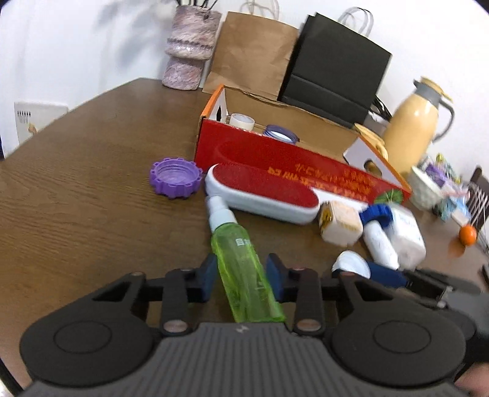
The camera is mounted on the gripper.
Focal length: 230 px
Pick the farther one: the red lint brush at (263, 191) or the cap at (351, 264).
I think the red lint brush.

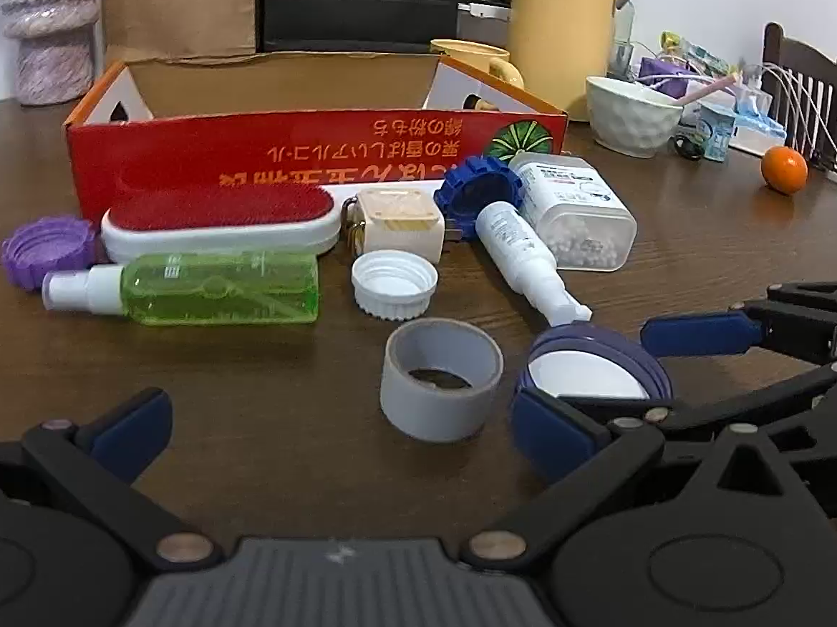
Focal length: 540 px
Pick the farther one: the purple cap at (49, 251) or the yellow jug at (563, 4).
I think the yellow jug.

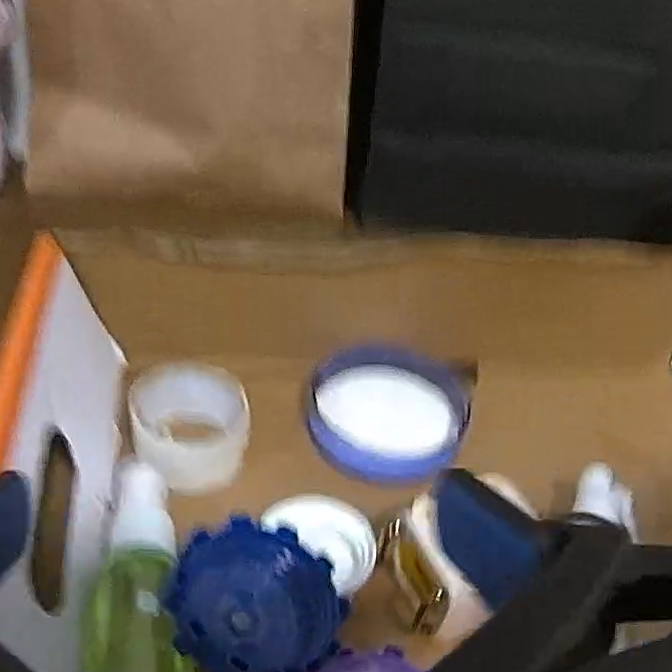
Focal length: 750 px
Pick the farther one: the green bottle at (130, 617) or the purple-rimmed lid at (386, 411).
I think the purple-rimmed lid.

